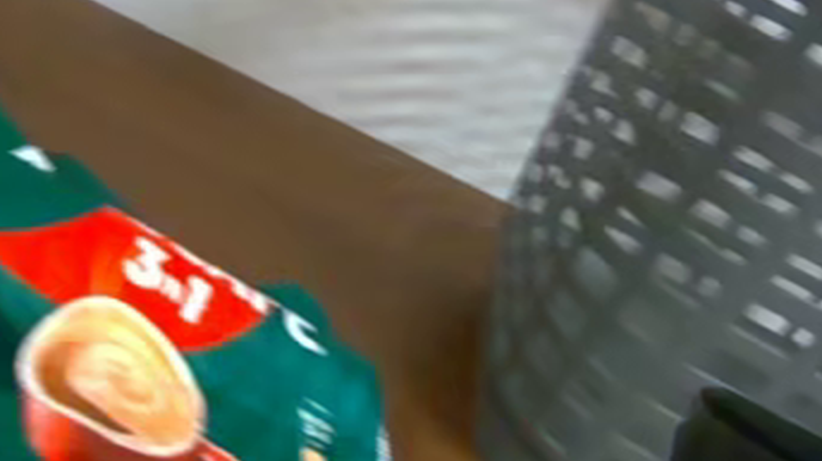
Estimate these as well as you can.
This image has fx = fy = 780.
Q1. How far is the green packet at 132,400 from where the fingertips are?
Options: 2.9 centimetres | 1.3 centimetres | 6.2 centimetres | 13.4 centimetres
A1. 13.4 centimetres

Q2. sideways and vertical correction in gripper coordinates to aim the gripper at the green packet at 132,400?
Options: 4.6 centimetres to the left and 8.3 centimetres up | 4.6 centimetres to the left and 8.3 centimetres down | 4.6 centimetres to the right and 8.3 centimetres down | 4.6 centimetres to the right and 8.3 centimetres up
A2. 4.6 centimetres to the left and 8.3 centimetres down

